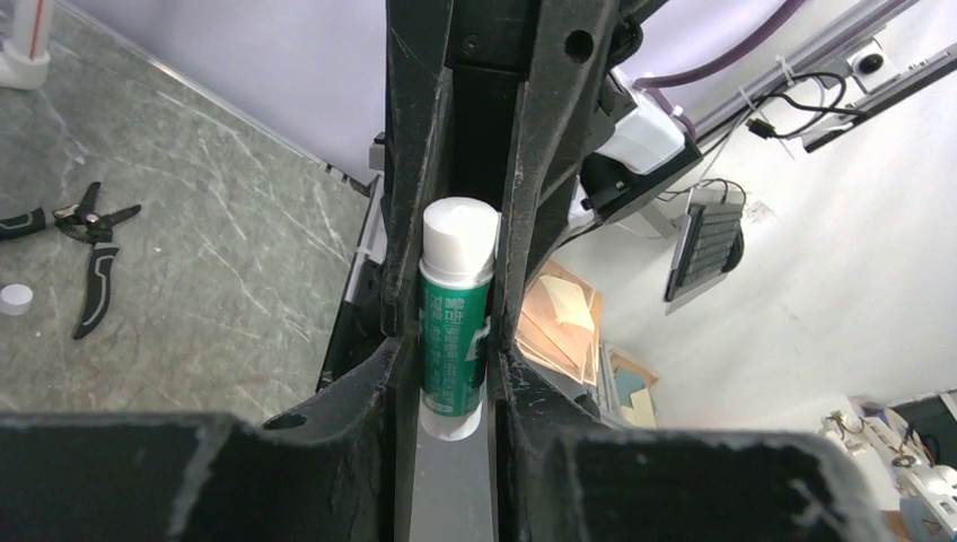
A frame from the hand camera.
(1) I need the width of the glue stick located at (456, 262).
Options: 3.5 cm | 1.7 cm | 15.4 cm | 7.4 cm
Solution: 1.7 cm
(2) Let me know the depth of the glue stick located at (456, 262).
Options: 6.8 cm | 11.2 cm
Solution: 11.2 cm
